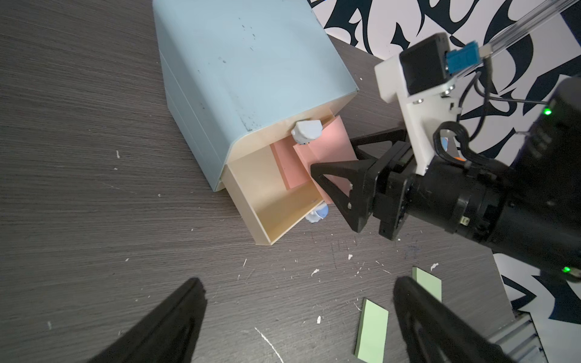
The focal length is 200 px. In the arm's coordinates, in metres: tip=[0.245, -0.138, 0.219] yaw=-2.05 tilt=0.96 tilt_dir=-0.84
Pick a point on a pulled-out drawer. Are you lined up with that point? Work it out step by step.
Pulled-out drawer: pixel (270, 204)
Where the gripper would land if lowered vertically: (225, 275)
Offset right in the picture ≈ 0.035 m
Offset up in the picture ≈ 0.078 m
Picture right, in the arm's axes = (cos(yaw), sin(yaw)) = (cos(-2.05), sin(-2.05)) = (-0.461, -0.887)
Picture up, in the arm's axes = (-sin(yaw), cos(yaw)) = (0.887, -0.461)
Move = offset right · picture right + offset up · picture up = 0.035 · (-0.461, -0.887) + 0.078 · (0.887, -0.461) = (0.053, -0.067) m
Goal = tip + move = (0.245, -0.138) + (0.053, -0.067) = (0.298, -0.205) m
Distance to move = √(0.053² + (-0.067)²) = 0.085 m
Lined up (within 0.02 m)? 0.085 ≥ 0.02, so no
